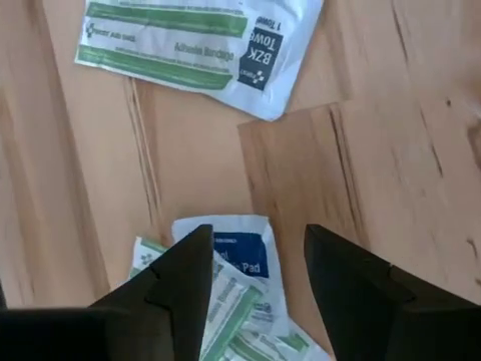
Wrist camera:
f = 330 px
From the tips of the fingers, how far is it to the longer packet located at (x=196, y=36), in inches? 3.1 in
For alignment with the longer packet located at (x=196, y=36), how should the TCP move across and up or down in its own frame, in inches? left: 1.0 in, up: 2.5 in
